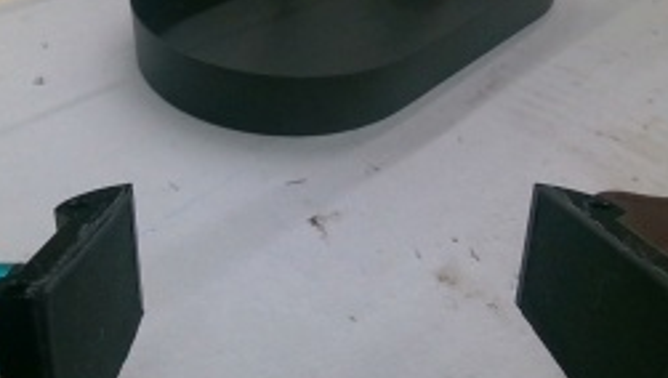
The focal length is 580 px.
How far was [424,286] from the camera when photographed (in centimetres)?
20.1

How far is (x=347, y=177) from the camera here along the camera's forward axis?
0.783 feet

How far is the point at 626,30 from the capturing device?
1.187ft

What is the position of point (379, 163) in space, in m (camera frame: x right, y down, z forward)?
(0.018, -0.010, 0.247)

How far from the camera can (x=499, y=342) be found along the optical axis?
18.8cm

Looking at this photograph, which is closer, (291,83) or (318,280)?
(318,280)

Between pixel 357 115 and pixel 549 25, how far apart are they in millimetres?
165

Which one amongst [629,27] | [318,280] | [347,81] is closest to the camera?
[318,280]

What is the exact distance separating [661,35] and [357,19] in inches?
7.05

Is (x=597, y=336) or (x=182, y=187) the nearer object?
(x=597, y=336)

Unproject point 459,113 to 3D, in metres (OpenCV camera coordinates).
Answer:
(0.058, -0.035, 0.280)

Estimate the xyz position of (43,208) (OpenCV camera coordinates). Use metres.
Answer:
(-0.109, 0.007, 0.207)

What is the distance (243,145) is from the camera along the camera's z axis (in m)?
0.246

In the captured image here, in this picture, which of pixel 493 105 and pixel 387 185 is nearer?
pixel 387 185

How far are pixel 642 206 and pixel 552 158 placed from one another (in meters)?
0.060

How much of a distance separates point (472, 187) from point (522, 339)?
71mm

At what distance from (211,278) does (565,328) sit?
12.4 centimetres

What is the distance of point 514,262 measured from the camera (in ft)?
0.703

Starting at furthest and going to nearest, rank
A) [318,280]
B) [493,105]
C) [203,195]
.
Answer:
[493,105] > [203,195] > [318,280]

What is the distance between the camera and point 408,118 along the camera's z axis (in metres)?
0.273

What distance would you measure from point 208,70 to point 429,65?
0.104 metres

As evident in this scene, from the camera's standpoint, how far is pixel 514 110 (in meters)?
0.287

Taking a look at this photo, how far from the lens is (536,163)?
0.845 ft
